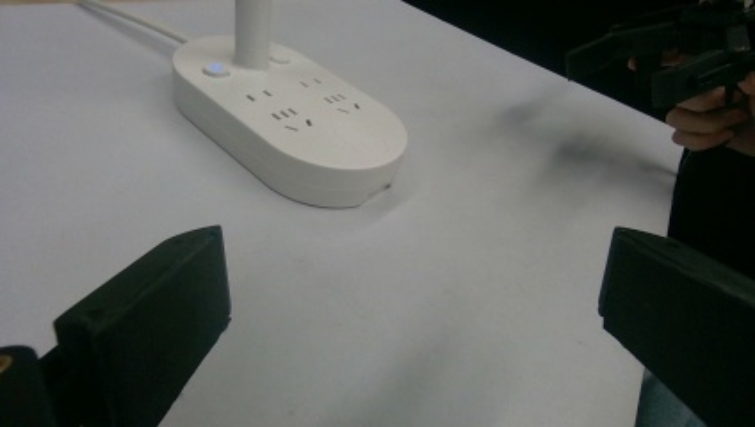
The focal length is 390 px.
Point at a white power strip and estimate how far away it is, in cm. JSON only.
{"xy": [310, 134], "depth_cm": 22.3}
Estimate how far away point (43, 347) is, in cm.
13.6
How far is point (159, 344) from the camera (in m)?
0.065
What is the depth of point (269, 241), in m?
0.199
